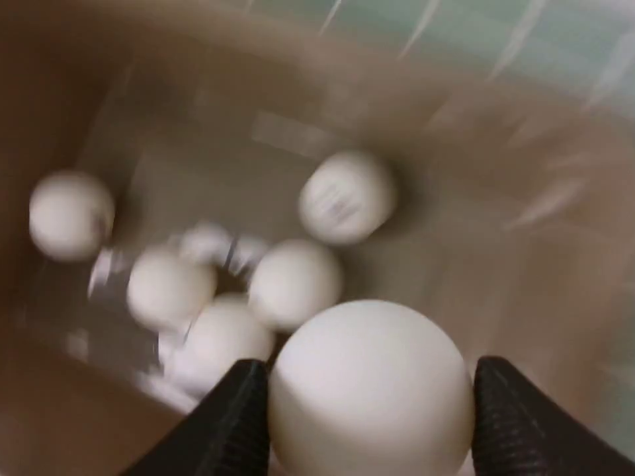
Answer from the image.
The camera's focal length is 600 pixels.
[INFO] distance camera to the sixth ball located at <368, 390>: 10 cm
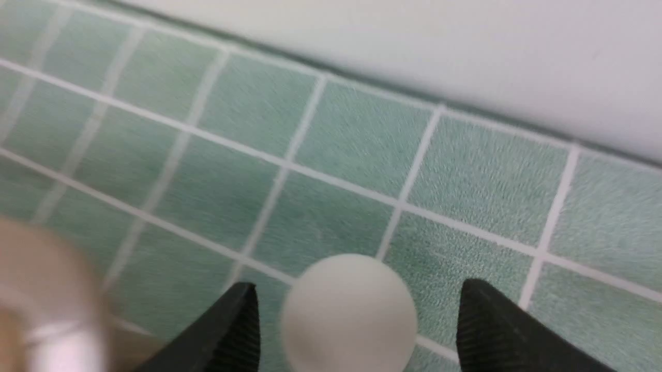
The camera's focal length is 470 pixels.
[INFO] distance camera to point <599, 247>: 16 cm
